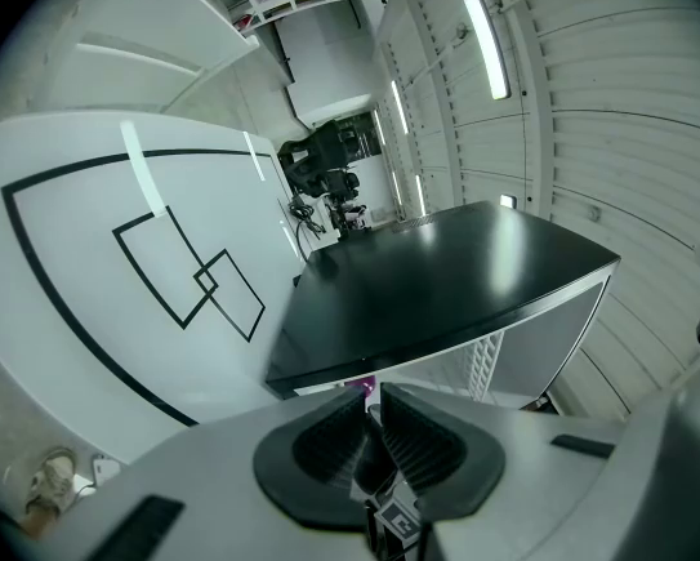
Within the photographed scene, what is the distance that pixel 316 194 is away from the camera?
213.0 cm

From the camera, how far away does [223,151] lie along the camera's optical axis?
0.782 ft

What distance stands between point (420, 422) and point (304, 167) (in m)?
1.983

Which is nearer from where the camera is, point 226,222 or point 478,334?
point 478,334

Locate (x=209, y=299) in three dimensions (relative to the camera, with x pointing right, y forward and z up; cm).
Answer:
(-14.0, 17.4, -1.8)

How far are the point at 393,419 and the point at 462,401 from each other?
0.037 m

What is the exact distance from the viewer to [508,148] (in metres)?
1.480

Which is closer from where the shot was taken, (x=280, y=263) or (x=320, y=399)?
(x=320, y=399)

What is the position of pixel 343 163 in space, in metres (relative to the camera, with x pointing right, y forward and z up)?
(-0.074, 1.606, 1.046)

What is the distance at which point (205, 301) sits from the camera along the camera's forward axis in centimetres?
16.9

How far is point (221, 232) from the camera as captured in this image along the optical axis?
0.706ft

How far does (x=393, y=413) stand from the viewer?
0.085m

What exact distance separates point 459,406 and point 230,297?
0.229 m

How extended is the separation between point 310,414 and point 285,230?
0.396 m

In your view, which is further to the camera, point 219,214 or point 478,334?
point 219,214

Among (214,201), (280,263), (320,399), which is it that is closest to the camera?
(320,399)

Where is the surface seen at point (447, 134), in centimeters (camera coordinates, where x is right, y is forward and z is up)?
(140.7, 233.3, 222.7)

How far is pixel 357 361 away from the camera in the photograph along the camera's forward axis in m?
0.159

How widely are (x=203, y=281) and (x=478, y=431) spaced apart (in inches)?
9.14

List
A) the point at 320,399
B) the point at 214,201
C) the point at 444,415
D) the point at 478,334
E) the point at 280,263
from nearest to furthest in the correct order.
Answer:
the point at 444,415, the point at 320,399, the point at 478,334, the point at 214,201, the point at 280,263

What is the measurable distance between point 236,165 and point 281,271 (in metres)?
0.191

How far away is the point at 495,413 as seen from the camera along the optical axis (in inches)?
2.10

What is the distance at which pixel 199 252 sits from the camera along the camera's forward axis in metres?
0.176
